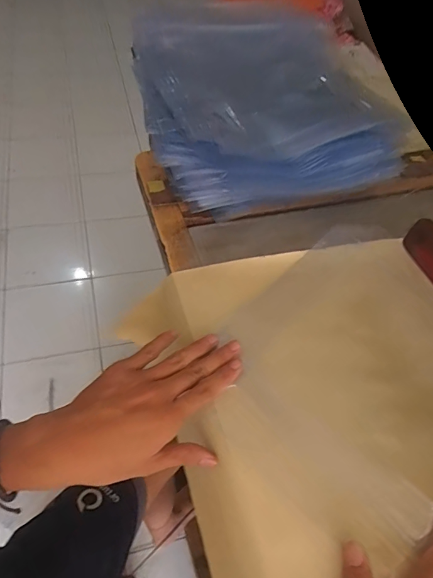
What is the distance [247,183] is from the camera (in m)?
0.491

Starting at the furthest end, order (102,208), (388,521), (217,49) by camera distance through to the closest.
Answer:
(102,208)
(217,49)
(388,521)

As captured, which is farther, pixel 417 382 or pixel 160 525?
pixel 160 525

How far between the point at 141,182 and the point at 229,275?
0.187 meters

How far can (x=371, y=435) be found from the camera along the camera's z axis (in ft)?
1.193

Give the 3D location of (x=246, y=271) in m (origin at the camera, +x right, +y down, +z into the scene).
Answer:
(0.034, -0.019, 0.449)

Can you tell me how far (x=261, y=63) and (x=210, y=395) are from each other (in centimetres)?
51.0

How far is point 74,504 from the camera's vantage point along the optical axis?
53.3cm

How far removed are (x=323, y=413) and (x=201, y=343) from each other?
0.428 ft

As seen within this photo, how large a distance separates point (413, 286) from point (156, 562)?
917 millimetres

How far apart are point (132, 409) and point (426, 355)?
0.298 meters

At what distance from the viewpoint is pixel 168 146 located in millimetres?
450

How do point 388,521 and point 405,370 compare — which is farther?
point 405,370

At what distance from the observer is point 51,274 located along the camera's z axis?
1470mm

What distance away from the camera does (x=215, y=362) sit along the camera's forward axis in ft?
1.196

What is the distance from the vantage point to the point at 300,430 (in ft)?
1.181

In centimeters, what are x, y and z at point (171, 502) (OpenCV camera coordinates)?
(-10.3, 48.7, 91.4)

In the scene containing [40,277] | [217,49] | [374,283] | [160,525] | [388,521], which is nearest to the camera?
[388,521]

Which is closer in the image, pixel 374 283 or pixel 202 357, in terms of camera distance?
pixel 202 357

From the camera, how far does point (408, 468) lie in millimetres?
343

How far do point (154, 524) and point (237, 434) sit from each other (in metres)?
0.707

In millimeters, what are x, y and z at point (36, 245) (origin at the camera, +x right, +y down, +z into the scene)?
(-677, -161, 1512)

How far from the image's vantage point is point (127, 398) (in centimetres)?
31.5
